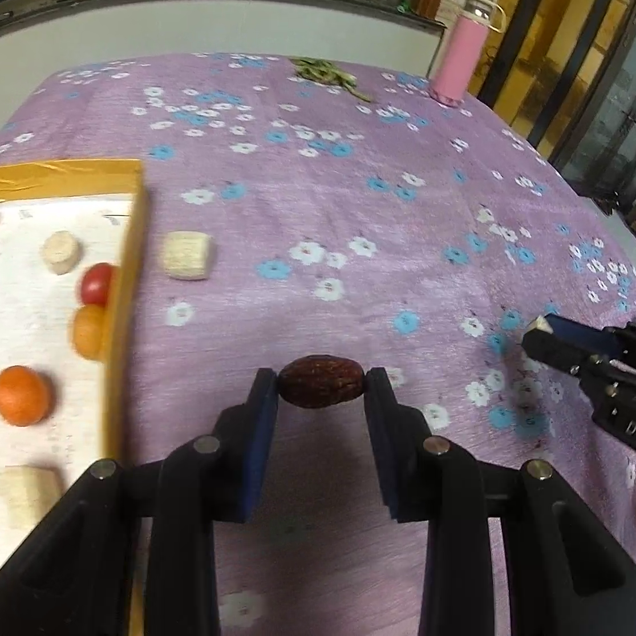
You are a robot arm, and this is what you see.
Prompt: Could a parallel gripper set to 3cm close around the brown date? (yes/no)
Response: yes

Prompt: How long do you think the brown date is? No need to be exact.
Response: approx. 3cm

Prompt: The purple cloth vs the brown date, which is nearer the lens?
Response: the brown date

